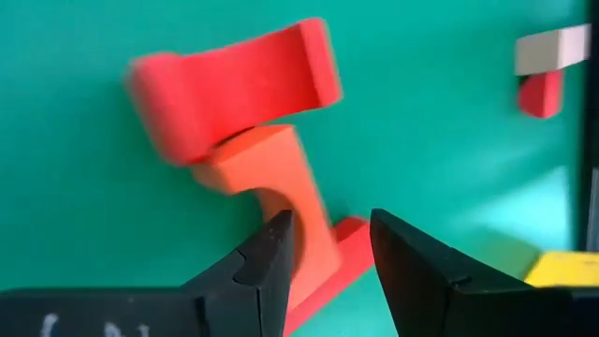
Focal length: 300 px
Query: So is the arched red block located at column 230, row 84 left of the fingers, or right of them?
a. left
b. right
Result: a
